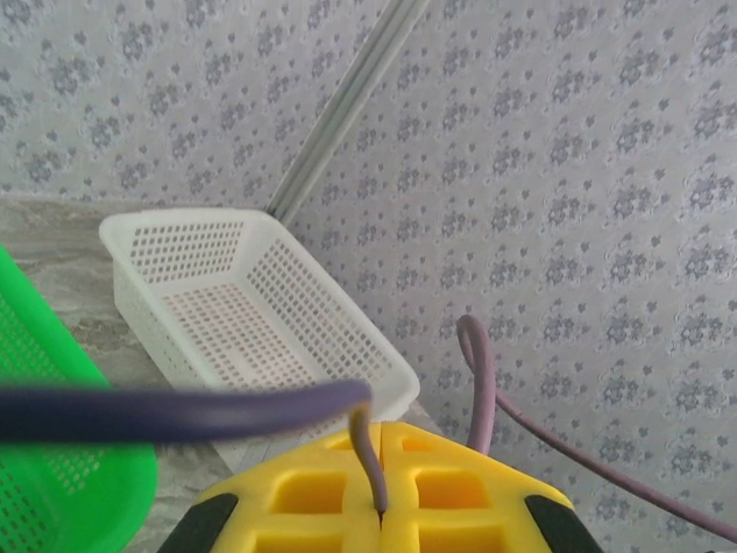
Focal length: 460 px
The range from the camera to the spot at pixel <256, 245> is 0.668m.
The spot at pixel <448, 119> and the spot at pixel <35, 309> are 0.614m apart.
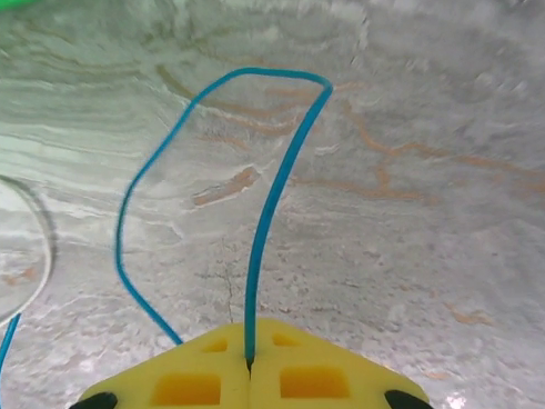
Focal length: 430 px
The range from the camera to the spot at pixel <193, 159> is 0.149m.
The spot at pixel <528, 327> and the spot at pixel <86, 95> are 0.169m apart.
